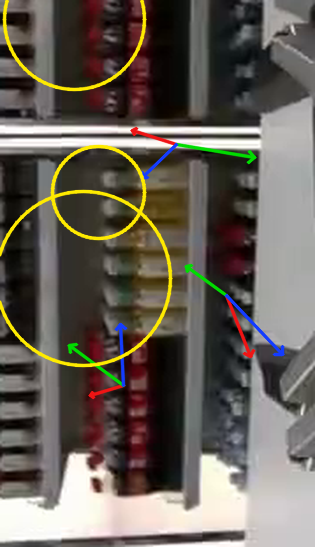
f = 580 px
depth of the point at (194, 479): 1.53 m
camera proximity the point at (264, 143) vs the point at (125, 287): The point at (264, 143)
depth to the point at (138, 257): 1.42 m
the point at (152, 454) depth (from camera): 1.53 m
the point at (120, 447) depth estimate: 1.51 m
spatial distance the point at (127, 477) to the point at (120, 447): 0.09 m
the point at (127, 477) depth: 1.53 m
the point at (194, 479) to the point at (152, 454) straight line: 0.12 m
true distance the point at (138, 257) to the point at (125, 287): 0.08 m
